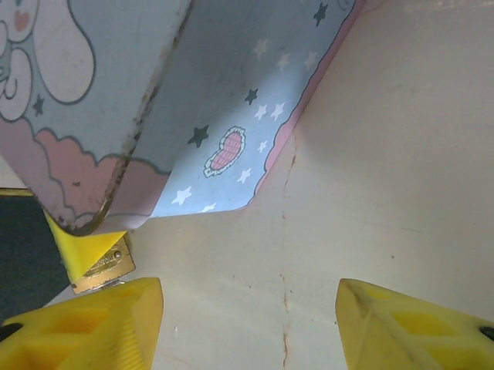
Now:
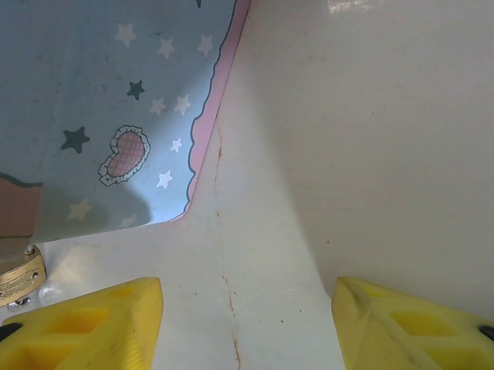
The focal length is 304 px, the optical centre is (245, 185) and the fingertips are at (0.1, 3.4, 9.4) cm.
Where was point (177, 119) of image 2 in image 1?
[270, 124]
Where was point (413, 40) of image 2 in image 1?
out of view
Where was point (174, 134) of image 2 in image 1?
[264, 136]
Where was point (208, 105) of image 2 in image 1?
[294, 113]
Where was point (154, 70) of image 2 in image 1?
[269, 80]
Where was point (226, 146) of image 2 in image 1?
[301, 155]
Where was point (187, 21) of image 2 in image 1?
[304, 41]
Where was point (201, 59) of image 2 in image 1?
[303, 72]
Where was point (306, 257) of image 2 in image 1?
[369, 268]
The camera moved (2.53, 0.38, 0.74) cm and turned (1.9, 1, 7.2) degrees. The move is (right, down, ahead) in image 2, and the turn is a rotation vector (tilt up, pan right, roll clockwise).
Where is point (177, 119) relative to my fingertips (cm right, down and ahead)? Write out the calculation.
In image 1: (270, 124)
Lens distortion: small
With the camera's turn undone = (270, 124) rotated by (-1.9, -1, -7.2) degrees = (257, 132)
Shift in x = 257 - 177 = 80 px
Pixels from centre = 257 - 245 = 12 px
Depth = (focal length * move right - pixels from centre * move ahead) / shift = (304 * 2.53 - 12 * 0.74) / 80 = (769.12 - 8.88) / 80 = 760.24 / 80 = 9.5 cm
Right of the camera = (x - centre x) * depth / focal length = (177 - 245) * 9.5 / 304 = -2.1 cm
Down from the camera = (y - centre y) * depth / focal length = (119 - 185) * 9.5 / 304 = -2.1 cm
Offset = (right, down, depth) - fingertips = (-2.1, -2.1, 9.5) - (0.1, 3.4, 9.4) = (-2.2, -5.5, 0.1) cm
Is that point where the fingertips would close? no
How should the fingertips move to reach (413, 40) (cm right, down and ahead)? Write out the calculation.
In image 1: out of view, so can't triangulate
Depth ≈ 8.1 cm
Right of the camera = (x - centre x) * depth / focal length = (413 - 245) * 8.1 / 304 = 4.5 cm
Down from the camera = (y - centre y) * depth / focal length = (40 - 185) * 8.1 / 304 = -3.9 cm
Offset = (right, down, depth) - fingertips = (4.5, -3.9, 8.1) - (0.1, 3.4, 9.4) = (4.4, -7.3, -1.3) cm
Is that point where the fingertips would close? no
